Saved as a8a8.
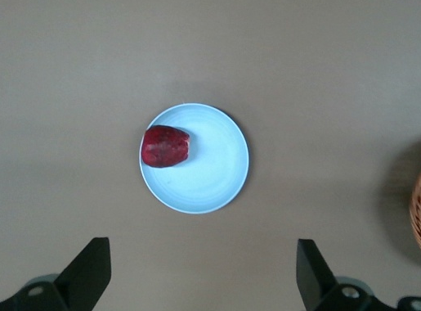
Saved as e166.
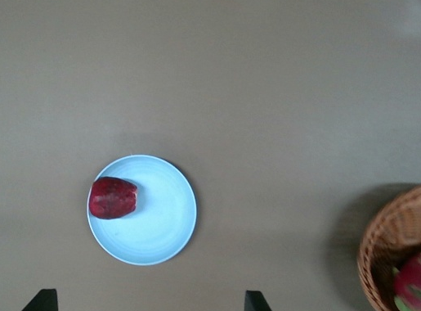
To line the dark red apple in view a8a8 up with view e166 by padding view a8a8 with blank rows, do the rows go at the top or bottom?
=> top
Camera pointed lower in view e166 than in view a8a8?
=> no
